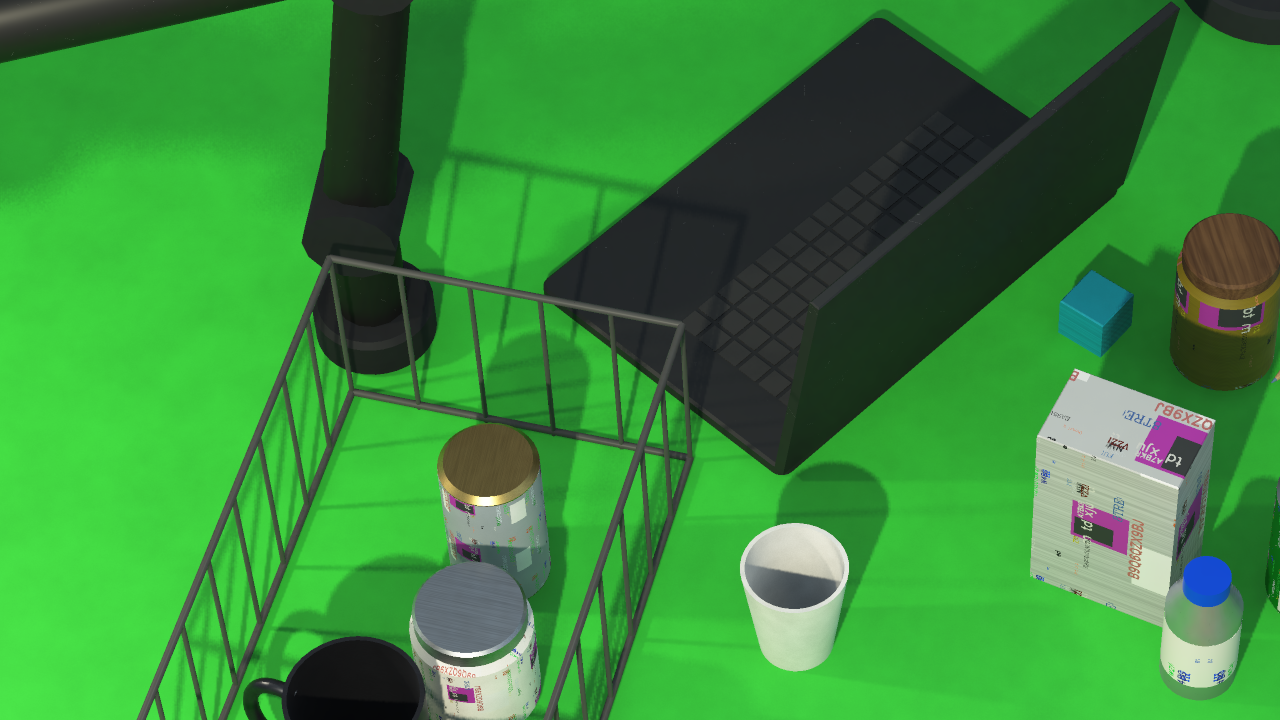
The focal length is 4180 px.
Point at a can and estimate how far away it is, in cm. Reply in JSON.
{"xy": [495, 502], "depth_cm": 265.7}
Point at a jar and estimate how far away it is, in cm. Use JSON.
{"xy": [475, 644], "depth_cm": 261.9}
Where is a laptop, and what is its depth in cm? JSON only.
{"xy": [835, 205], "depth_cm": 293.3}
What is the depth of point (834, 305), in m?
2.63
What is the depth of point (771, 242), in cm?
291.5
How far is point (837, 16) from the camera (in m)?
3.06
